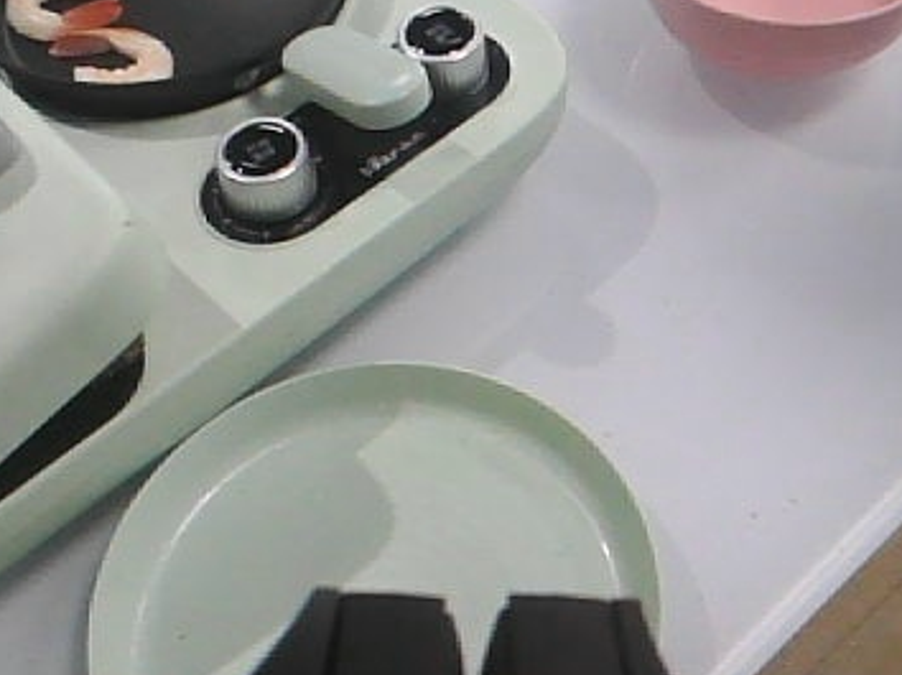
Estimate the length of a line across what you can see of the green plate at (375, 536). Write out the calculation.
True span ≈ 17.8 cm
Edges: (90, 609), (619, 476)
Apparent span = √((619 − 90)² + (609 − 476)²) = 545 px
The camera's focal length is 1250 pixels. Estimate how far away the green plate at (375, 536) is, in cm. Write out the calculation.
Depth = focal length × true span ÷ apparent span = 1250 × 17.8 ÷ 545 = 40.8 cm
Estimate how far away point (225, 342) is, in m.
0.41
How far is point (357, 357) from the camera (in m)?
0.48
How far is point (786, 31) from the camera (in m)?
0.47
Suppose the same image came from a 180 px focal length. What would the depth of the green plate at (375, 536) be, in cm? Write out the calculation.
Depth = focal length × true span ÷ apparent span = 180 × 17.8 ÷ 545 = 5.9 cm
